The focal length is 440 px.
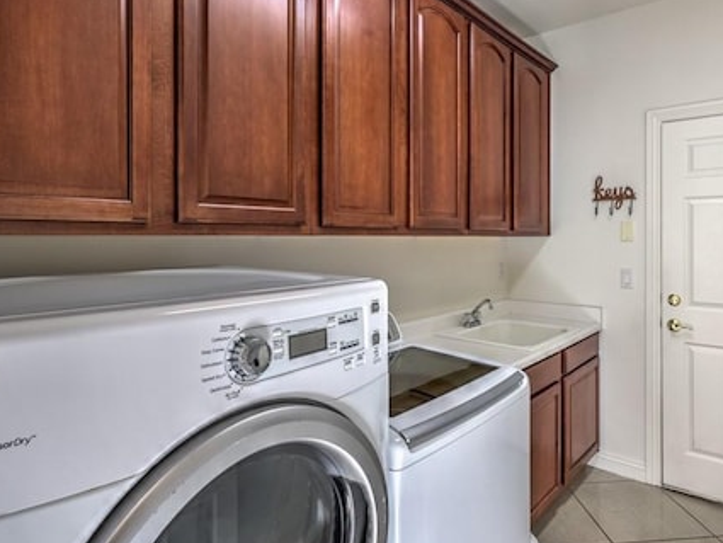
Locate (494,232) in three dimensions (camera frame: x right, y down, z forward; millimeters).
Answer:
(658, -194, 2098)

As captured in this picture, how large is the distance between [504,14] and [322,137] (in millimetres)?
1774

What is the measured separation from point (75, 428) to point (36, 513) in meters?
0.09

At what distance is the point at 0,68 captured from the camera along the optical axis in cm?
86

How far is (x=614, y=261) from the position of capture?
7.77 feet

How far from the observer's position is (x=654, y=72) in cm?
217

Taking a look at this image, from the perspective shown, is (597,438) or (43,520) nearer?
(43,520)

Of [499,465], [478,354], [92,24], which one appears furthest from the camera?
[478,354]

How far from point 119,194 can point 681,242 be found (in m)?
2.46

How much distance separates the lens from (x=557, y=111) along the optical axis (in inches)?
101

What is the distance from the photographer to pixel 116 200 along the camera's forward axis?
1011 mm

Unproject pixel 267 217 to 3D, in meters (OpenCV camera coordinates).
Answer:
(-0.25, -0.15, 1.25)

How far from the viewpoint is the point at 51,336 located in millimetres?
593

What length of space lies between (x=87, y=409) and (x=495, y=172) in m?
1.90

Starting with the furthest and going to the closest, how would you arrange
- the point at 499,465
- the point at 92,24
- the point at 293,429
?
1. the point at 499,465
2. the point at 92,24
3. the point at 293,429

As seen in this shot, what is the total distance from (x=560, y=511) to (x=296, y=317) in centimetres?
208

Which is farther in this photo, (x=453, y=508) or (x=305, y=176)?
(x=305, y=176)

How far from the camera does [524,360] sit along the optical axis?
1.80 m

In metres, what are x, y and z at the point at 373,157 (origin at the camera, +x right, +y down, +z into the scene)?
(0.05, -0.39, 1.51)

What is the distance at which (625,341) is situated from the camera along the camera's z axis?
7.77 ft

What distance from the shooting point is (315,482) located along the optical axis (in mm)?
962

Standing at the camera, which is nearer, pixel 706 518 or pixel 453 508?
pixel 453 508

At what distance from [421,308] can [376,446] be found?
54.0 inches
